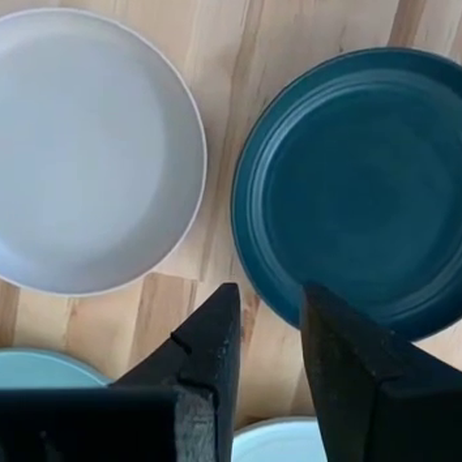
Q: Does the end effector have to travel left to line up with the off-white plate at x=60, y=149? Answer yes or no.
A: yes
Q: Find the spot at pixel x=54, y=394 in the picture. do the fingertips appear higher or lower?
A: higher
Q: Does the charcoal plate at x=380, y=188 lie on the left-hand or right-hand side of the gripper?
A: right
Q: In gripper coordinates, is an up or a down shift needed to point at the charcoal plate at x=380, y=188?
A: down
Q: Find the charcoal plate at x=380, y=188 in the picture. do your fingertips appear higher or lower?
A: lower
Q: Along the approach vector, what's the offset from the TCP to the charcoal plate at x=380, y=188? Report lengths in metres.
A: 0.194
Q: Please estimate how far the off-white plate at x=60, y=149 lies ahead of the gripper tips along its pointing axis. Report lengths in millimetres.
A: 197
